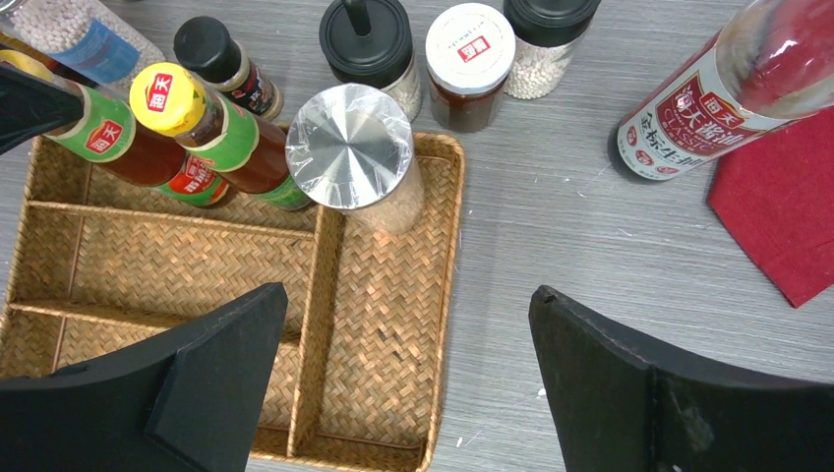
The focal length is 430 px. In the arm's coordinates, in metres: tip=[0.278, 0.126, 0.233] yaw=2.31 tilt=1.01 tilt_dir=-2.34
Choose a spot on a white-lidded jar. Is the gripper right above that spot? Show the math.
White-lidded jar: at (469, 47)
Going straight down, the gripper lands at: (431, 296)
Gap right in the picture ≈ 0.032 m
Gap up in the picture ≈ 0.166 m
Picture right, in the arm's axes = (cos(yaw), sin(yaw)) = (cos(2.31), sin(2.31)) = (-0.674, 0.739)
Picture up, in the arm's axes = (-sin(yaw), cos(yaw)) = (-0.739, -0.674)
Move = gap right × picture right + gap up × picture up = 0.032 × (-0.674, 0.739) + 0.166 × (-0.739, -0.674) = (-0.144, -0.088) m
New position = tip + move = (0.278, 0.126) + (-0.144, -0.088) = (0.134, 0.038) m
Distance to move = √((-0.144)² + (-0.088)²) = 0.169 m
Lined up (within 0.02 m)? 0.169 ≥ 0.02, so no
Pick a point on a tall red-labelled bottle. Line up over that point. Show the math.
Tall red-labelled bottle: at (708, 98)
Going straight down, the gripper lands at: (431, 296)
Gap right in the picture ≈ 0.157 m
Gap up in the picture ≈ 0.104 m
Picture right, in the arm's axes = (cos(yaw), sin(yaw)) = (cos(2.31), sin(2.31)) = (-0.674, 0.739)
Picture up, in the arm's axes = (-sin(yaw), cos(yaw)) = (-0.739, -0.674)
Move = gap right × picture right + gap up × picture up = 0.157 × (-0.674, 0.739) + 0.104 × (-0.739, -0.674) = (-0.183, 0.046) m
New position = tip + move = (0.278, 0.126) + (-0.183, 0.046) = (0.095, 0.172) m
Distance to move = √((-0.183)² + 0.046²) = 0.189 m
Lined up already (within 0.02 m)? 0.189 ≥ 0.02, so no
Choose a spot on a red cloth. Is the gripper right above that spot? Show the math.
Red cloth: at (788, 206)
Going straight down, the gripper lands at: (431, 296)
Gap right in the picture ≈ 0.286 m
Gap up in the picture ≈ 0.070 m
Picture right, in the arm's axes = (cos(yaw), sin(yaw)) = (cos(2.31), sin(2.31)) = (-0.674, 0.739)
Picture up, in the arm's axes = (-sin(yaw), cos(yaw)) = (-0.739, -0.674)
Move = gap right × picture right + gap up × picture up = 0.286 × (-0.674, 0.739) + 0.070 × (-0.739, -0.674) = (-0.244, 0.164) m
New position = tip + move = (0.278, 0.126) + (-0.244, 0.164) = (0.034, 0.290) m
Distance to move = √((-0.244)² + 0.164²) = 0.294 m
Lined up (within 0.02 m)? 0.294 ≥ 0.02, so no
